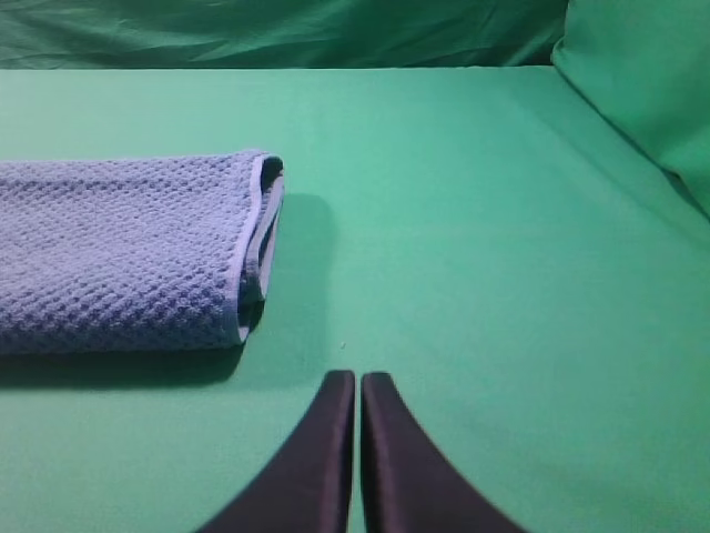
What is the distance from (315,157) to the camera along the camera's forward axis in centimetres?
48.1

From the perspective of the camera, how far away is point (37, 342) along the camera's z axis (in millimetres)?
286

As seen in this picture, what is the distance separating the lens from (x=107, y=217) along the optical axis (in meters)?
0.37

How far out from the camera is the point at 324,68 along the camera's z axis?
0.70m

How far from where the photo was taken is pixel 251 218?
1.104 ft

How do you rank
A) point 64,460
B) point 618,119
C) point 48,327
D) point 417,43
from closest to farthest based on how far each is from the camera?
point 64,460, point 48,327, point 618,119, point 417,43

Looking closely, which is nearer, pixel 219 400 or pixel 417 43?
pixel 219 400

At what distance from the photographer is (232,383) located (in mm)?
284

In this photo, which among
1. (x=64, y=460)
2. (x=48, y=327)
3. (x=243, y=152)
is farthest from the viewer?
(x=243, y=152)

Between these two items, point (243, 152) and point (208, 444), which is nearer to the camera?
point (208, 444)

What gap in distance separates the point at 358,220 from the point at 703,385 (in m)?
0.23

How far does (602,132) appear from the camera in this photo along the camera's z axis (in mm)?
505

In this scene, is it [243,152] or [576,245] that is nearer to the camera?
[576,245]

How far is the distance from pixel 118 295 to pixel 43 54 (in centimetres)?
58.7

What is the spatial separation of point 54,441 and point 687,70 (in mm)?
469

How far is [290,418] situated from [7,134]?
448 mm

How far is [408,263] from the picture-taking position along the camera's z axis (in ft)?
1.18

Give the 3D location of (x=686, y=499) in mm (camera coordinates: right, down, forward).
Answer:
(138, 103, 230)

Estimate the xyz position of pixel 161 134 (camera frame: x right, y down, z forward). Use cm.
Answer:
(-18.5, -11.2, 52.6)

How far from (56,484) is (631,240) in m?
0.36

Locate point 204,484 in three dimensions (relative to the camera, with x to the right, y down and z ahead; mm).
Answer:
(-66, 102, 241)

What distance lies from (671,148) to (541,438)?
0.29 meters

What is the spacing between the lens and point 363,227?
1.295 ft
